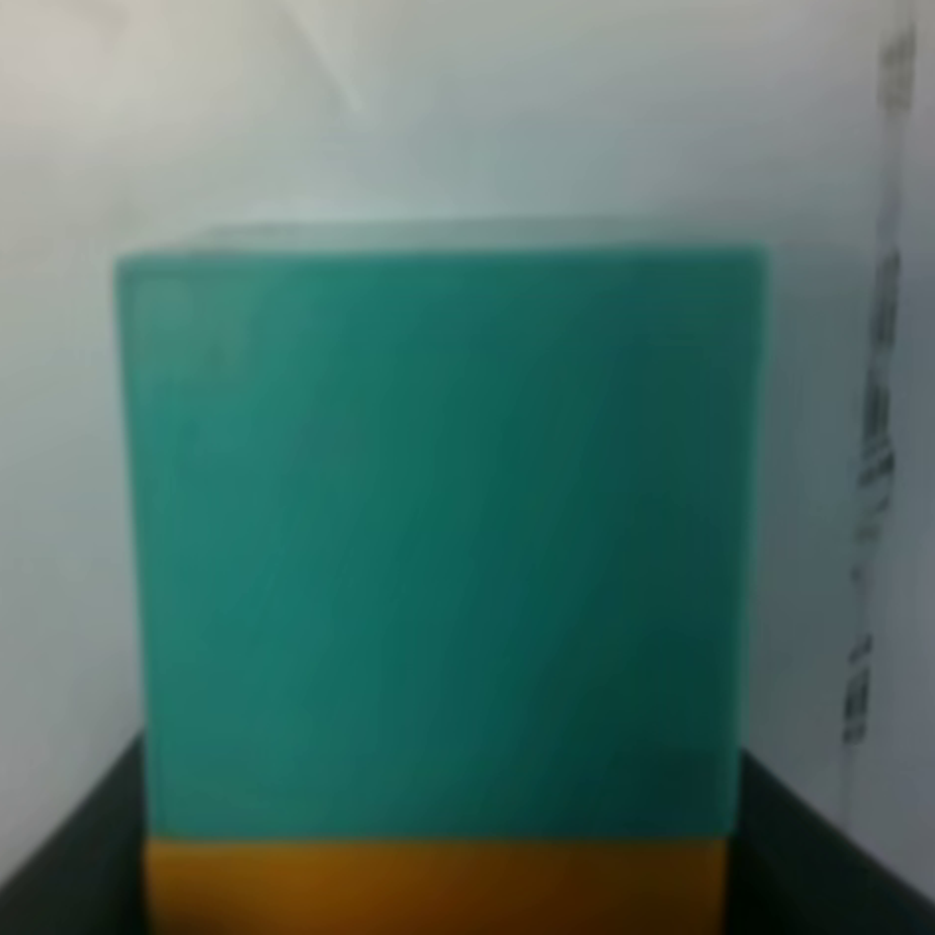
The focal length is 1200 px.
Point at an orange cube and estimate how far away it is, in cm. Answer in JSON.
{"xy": [435, 886], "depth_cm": 9.4}
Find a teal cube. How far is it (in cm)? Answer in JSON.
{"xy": [443, 540], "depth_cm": 8.6}
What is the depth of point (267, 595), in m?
0.09
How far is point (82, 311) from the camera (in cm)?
12.2
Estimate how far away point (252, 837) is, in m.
0.09
